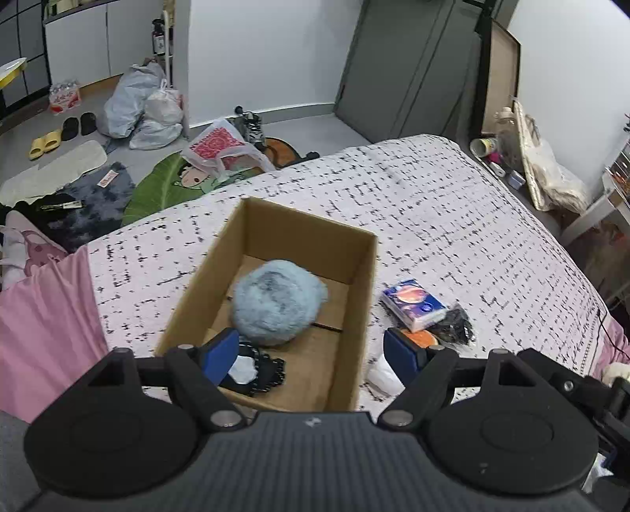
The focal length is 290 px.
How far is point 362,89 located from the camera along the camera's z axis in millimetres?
1431

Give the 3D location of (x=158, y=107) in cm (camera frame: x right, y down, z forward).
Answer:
(-68.1, -69.0, 103.5)

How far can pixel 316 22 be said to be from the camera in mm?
1082

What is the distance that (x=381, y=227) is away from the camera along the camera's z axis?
0.454m

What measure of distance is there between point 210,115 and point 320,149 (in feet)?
1.895

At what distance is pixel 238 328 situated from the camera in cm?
27.2

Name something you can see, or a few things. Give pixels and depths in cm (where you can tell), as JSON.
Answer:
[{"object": "tissue pack", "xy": [412, 304], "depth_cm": 33.3}, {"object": "fluffy light-blue ball", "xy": [277, 302], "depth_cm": 27.1}, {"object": "orange slice-shaped toy", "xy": [422, 336]}, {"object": "pink cloth", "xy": [43, 322]}, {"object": "bed", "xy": [433, 204], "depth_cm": 49.8}, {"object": "black packet", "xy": [456, 320], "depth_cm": 32.5}]

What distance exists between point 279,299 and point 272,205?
10.3 centimetres

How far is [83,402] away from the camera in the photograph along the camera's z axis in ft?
0.171

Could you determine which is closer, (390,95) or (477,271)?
(477,271)

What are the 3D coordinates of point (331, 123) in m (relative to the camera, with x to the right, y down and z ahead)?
(0.115, -0.826, 1.592)

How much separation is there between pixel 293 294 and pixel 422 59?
1365 mm

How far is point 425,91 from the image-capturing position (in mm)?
1137

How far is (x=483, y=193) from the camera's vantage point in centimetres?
58.0

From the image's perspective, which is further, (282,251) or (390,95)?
(390,95)

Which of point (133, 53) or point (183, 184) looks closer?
point (183, 184)

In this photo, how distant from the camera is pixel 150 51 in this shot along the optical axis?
1534 millimetres

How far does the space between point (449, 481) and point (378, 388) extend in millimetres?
279
